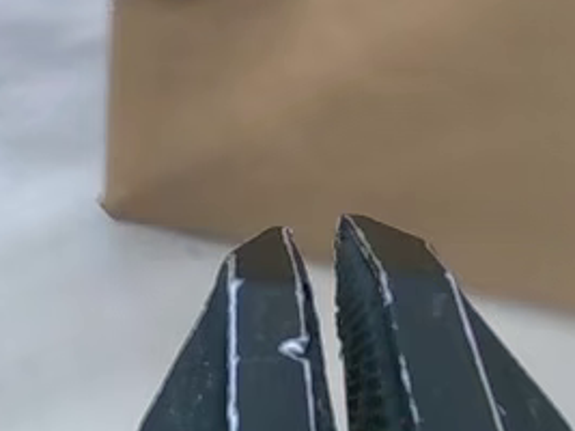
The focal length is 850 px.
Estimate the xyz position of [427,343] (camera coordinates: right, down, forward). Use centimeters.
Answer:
(1.1, 1.0, 7.2)

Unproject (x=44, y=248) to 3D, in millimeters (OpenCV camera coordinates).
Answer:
(-60, 8, 207)

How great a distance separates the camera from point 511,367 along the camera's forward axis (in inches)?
2.82

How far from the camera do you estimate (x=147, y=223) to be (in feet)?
0.70

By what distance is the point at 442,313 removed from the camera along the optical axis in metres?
0.07

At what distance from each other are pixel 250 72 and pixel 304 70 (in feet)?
0.04

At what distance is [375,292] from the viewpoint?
0.256 ft

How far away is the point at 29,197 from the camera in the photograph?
219mm

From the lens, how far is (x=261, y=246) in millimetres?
85

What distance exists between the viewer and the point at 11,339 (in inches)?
7.41

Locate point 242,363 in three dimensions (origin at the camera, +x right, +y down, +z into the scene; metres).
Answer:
(-0.004, 0.012, 0.069)

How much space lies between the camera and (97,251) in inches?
8.15

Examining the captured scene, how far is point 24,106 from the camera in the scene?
0.24m
